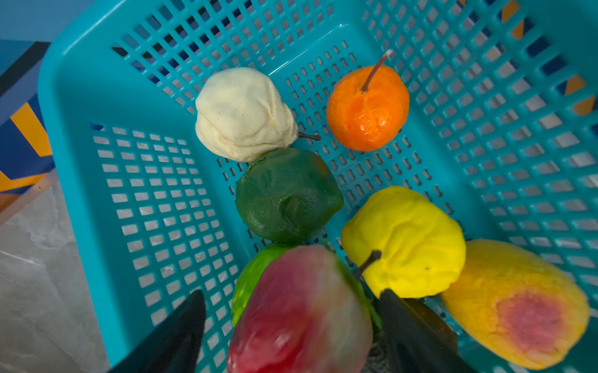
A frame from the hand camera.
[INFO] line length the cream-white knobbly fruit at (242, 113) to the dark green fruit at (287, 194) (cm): 6.3
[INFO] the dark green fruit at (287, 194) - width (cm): 7.0
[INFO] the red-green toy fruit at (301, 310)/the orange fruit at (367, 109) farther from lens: orange fruit
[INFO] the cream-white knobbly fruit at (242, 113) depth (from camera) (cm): 14.8
